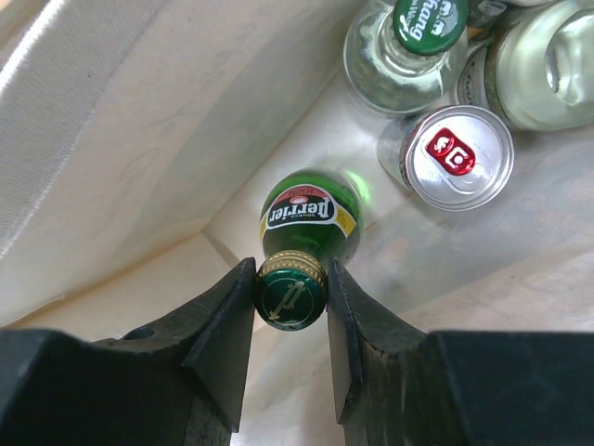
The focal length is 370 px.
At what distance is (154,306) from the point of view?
243 mm

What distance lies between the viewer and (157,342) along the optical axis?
0.217 ft

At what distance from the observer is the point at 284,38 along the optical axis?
0.165 meters

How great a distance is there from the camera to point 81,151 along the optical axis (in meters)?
0.111

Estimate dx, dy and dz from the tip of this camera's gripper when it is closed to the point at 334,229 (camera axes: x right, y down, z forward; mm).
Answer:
(21, -14, 37)

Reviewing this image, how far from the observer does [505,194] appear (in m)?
0.221

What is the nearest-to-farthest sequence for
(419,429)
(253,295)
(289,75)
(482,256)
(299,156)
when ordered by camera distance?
1. (419,429)
2. (253,295)
3. (482,256)
4. (289,75)
5. (299,156)

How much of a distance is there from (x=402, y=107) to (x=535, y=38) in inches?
2.75

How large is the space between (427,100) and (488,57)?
0.194ft

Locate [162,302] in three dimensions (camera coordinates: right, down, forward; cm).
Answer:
(-9.7, 5.6, 25.0)

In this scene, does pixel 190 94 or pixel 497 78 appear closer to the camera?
pixel 190 94

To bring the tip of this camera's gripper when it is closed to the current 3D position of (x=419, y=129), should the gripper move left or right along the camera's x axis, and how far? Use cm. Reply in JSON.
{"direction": "right", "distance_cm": 6.1}

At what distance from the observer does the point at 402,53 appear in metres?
0.148

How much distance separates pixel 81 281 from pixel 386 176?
23.5cm

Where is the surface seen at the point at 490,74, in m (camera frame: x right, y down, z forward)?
(0.108, -0.085, 0.209)

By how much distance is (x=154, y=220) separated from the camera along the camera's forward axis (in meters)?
0.217

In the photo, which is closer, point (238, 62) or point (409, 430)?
point (409, 430)

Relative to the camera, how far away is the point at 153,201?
192mm

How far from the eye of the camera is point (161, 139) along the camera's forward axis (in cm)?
14.7

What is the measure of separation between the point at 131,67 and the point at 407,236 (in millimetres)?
218

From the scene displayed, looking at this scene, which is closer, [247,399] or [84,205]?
[84,205]

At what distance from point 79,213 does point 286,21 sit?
4.45 inches

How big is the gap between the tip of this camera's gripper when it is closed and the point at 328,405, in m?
0.059

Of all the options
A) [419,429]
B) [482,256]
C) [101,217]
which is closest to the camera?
[419,429]

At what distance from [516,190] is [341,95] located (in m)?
0.151

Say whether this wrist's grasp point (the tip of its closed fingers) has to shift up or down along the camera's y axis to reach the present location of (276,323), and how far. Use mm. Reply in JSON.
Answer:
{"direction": "down", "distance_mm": 19}

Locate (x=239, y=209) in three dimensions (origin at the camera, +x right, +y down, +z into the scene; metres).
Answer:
(-0.059, -0.011, 0.333)
